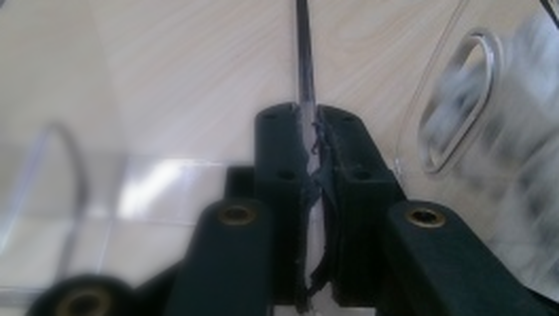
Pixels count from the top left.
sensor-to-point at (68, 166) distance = 213 mm
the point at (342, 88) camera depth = 310 mm
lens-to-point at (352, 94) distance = 308 mm
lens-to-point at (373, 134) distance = 289 mm
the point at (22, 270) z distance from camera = 214 mm
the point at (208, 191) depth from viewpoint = 252 mm
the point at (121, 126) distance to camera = 258 mm
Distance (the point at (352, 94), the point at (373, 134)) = 35 mm
